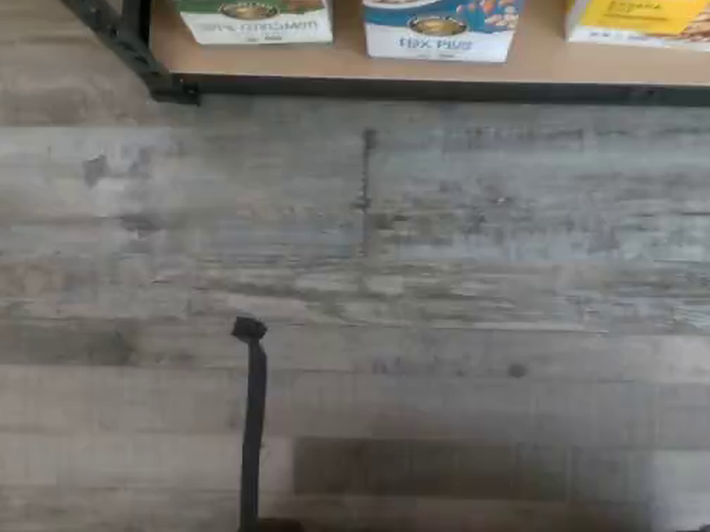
[request] camera to the surface at [293, 192] distance pls
(Unit: centimetres)
[reply] 86.8
[request] The surface at [269, 345] and the surface at [4, 89]: distance (centimetres)?
[reply] 38.6
[request] What's the z-distance of the surface at [286, 513] from the camera (centimetres)?
[reply] 84.4
[request] does the camera sit more than 40 cm from the surface at [73, 318]
[reply] yep
[request] the surface at [269, 345] further than 100 cm from cam
[reply] nope
[request] Could you estimate how far the surface at [4, 89] is from the camera (centimetres)?
[reply] 90.2
[request] What's the distance to the surface at [531, 217] from the camera position (centimetres)?
[reply] 84.6
